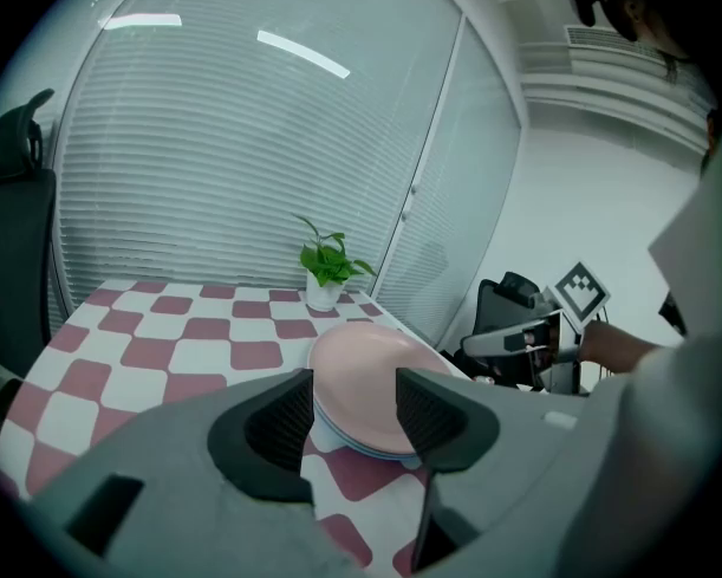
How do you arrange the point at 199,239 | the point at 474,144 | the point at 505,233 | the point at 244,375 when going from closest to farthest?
the point at 244,375 < the point at 199,239 < the point at 474,144 < the point at 505,233

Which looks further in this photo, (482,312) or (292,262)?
(482,312)

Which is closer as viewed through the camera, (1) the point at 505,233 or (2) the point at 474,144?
(2) the point at 474,144

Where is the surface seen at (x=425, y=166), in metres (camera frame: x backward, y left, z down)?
(-0.608, -0.265, -0.492)

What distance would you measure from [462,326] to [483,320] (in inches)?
17.31

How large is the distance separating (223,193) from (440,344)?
187.7cm

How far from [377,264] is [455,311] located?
1.156 metres

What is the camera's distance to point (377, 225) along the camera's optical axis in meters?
0.638

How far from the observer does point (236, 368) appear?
8.84 inches

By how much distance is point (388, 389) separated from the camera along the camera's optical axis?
283 mm

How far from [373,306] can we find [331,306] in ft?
0.595

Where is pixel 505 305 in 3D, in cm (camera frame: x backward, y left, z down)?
(-104.5, -99.4, 11.9)

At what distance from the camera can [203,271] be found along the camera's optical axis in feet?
1.256

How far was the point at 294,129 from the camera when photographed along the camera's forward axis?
1.139 ft

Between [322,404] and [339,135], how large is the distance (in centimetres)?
62.0

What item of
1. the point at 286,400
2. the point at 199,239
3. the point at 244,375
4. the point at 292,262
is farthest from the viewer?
the point at 292,262

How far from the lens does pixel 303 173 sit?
0.418 m

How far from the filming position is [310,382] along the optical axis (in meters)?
0.100

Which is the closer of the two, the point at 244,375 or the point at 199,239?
the point at 244,375

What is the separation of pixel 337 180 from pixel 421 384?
21.81 inches

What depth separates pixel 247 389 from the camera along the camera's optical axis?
70 mm

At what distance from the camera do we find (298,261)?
535 millimetres

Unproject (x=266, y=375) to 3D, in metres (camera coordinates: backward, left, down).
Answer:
(-0.237, 0.142, 0.132)
